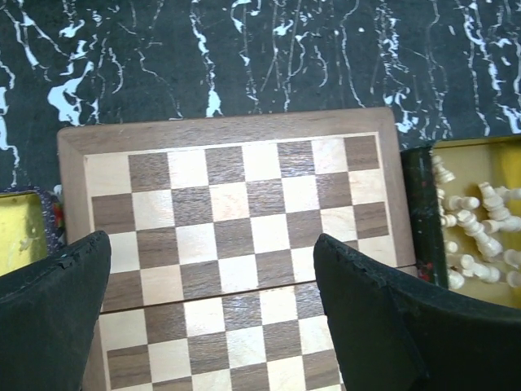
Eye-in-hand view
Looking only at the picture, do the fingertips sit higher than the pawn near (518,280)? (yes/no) yes
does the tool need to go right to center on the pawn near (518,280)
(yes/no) yes
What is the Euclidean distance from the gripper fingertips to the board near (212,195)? about 14 cm
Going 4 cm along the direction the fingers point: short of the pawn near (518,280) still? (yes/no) yes
